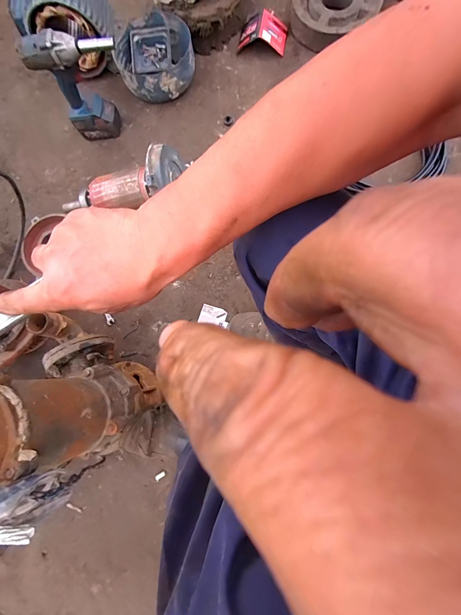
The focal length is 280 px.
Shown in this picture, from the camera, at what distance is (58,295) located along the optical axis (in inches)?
8.15

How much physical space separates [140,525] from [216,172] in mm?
761

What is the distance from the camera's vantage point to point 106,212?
0.22 meters

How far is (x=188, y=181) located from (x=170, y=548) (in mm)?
345

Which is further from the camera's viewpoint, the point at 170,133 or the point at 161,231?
the point at 170,133

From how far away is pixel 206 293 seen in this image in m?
0.72

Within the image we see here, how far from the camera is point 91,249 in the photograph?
0.21 m

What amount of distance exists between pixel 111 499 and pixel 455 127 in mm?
846

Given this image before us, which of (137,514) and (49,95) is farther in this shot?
(49,95)

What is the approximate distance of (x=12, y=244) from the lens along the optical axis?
0.78m

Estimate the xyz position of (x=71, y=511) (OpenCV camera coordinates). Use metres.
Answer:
(-0.368, 0.471, 0.644)

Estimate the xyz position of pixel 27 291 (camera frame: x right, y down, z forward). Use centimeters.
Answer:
(-15.9, -1.3, 21.9)

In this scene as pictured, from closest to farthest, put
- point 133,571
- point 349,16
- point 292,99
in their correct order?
1. point 292,99
2. point 133,571
3. point 349,16

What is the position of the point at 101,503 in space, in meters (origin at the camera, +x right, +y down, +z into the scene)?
(-0.300, 0.456, 0.651)

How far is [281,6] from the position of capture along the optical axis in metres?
0.90

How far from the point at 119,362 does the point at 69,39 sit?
0.72 metres

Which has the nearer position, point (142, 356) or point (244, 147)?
point (244, 147)

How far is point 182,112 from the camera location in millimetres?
838

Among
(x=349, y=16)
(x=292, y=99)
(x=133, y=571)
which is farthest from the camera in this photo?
(x=349, y=16)

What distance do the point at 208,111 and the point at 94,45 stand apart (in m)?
0.32

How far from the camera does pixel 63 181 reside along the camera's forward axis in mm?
817

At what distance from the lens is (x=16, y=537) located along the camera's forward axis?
0.819ft

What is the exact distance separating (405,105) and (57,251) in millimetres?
252
